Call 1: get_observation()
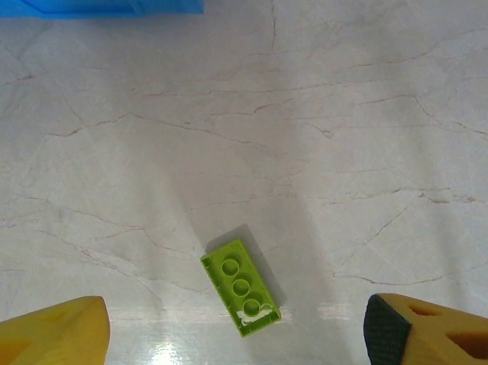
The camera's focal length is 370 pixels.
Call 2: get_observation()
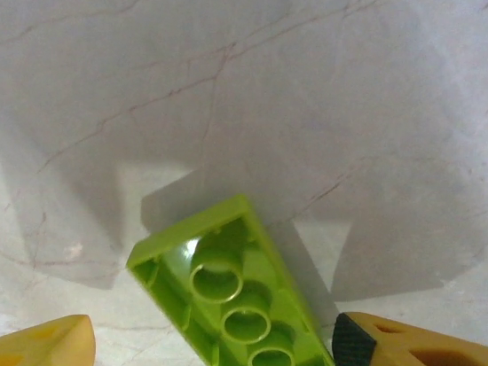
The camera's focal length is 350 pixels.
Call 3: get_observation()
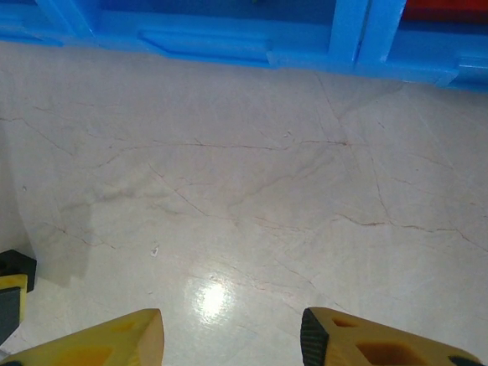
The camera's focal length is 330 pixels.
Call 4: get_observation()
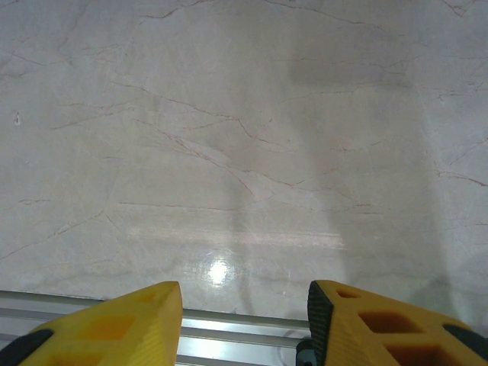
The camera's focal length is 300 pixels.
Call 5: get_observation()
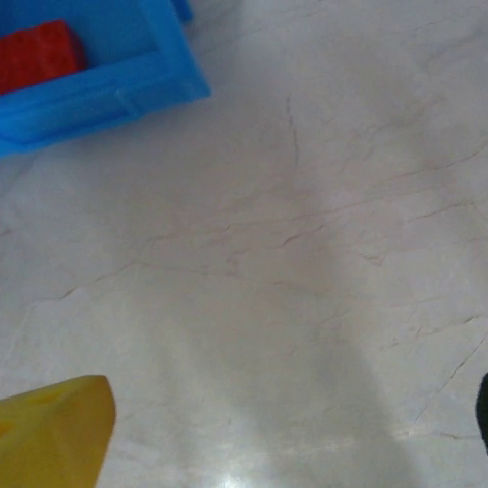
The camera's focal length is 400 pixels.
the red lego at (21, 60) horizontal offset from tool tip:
6 inches to the left.
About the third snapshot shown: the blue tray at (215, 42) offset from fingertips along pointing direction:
5 inches.
